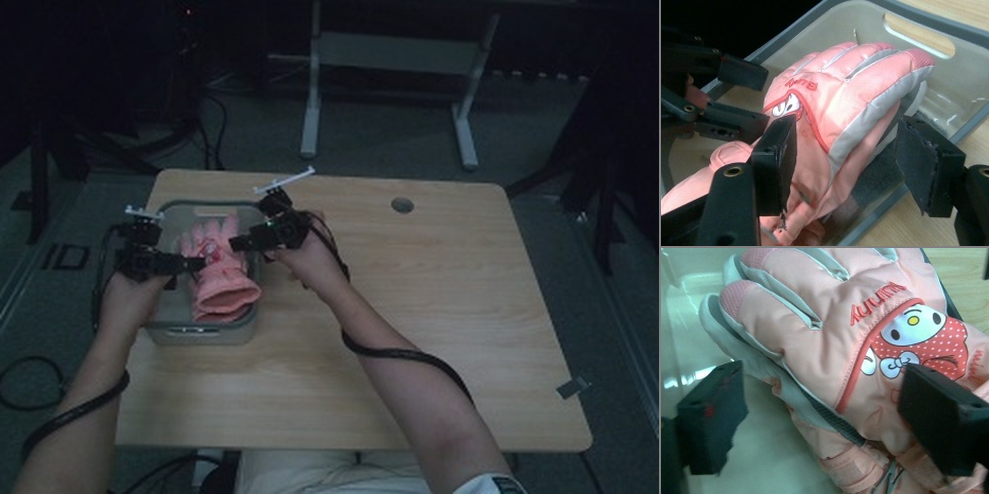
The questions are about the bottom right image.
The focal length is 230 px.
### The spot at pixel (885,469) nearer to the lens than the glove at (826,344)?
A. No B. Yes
A. No

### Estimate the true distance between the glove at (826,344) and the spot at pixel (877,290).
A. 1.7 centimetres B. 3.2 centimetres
B. 3.2 centimetres

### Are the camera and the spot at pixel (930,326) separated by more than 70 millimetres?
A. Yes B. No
A. Yes

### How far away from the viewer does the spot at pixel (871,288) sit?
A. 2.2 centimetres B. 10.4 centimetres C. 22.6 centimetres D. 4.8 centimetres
B. 10.4 centimetres

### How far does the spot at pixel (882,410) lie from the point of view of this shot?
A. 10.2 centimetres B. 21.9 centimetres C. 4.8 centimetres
A. 10.2 centimetres

